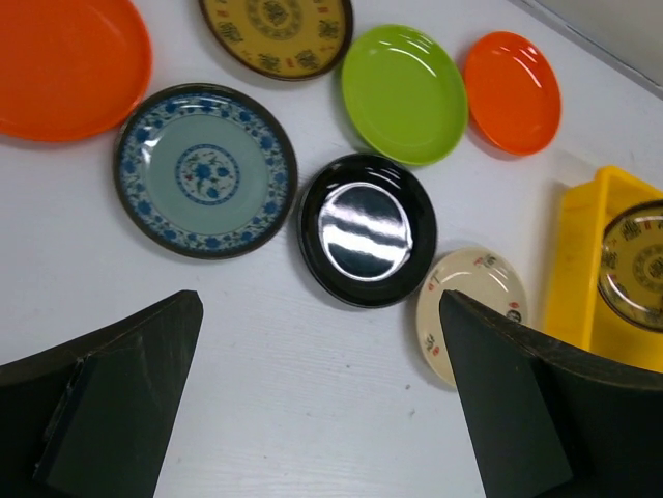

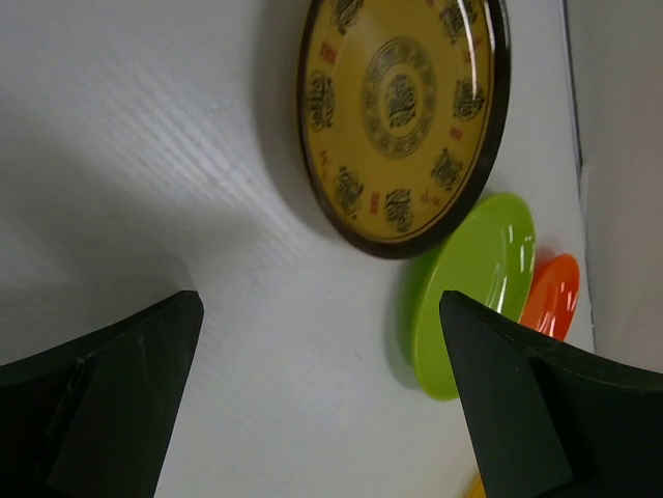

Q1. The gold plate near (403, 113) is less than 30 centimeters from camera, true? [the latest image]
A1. yes

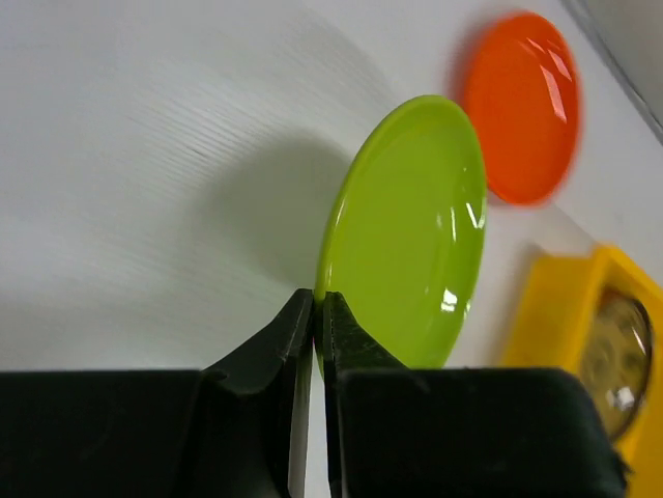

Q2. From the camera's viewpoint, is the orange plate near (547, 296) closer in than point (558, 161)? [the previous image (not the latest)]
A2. no

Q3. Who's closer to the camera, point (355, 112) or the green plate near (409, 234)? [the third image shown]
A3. the green plate near (409, 234)

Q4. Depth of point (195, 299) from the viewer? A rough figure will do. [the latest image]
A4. around 21 centimeters

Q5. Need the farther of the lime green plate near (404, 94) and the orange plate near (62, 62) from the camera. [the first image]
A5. the lime green plate

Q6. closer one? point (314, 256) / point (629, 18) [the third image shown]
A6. point (314, 256)

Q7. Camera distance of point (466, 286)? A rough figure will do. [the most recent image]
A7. around 23 centimeters

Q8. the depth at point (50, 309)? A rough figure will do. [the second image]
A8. around 12 centimeters

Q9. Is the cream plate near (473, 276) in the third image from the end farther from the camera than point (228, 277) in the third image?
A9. yes

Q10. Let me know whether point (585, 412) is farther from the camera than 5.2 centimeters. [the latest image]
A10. no

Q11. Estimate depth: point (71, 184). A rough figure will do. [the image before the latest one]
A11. around 12 centimeters

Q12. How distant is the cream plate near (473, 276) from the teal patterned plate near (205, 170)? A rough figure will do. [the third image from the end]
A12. around 30 centimeters

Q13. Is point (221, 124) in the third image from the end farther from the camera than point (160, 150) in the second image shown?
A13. yes

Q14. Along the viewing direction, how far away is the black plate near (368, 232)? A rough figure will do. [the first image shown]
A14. around 40 centimeters

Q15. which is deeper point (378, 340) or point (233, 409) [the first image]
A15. point (378, 340)

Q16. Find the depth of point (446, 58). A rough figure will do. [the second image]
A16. around 21 centimeters

